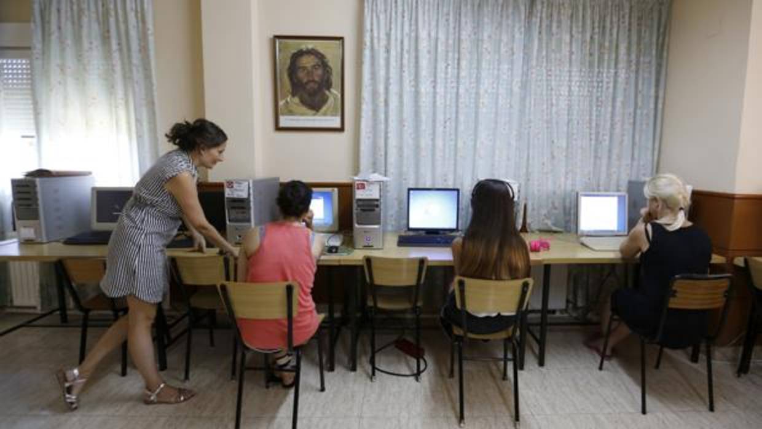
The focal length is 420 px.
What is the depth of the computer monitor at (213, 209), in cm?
305.3
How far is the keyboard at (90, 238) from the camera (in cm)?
289.5
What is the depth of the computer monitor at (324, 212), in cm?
319.7
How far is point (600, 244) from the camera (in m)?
2.88
